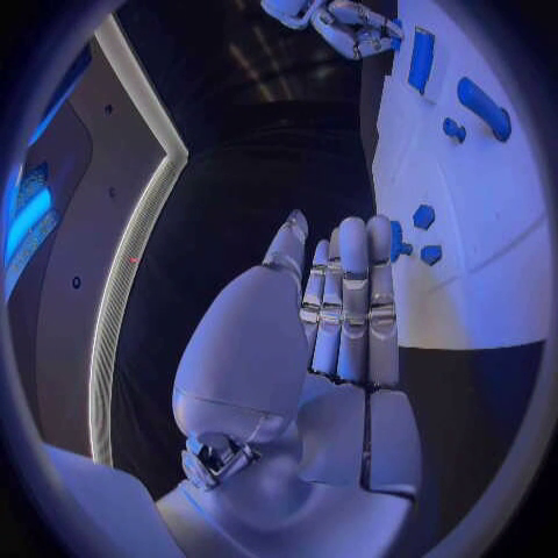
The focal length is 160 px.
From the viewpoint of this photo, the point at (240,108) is 1026mm away.
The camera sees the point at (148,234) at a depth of 1233mm.
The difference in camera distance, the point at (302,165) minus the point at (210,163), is -310mm.
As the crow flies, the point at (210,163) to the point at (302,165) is 866mm.
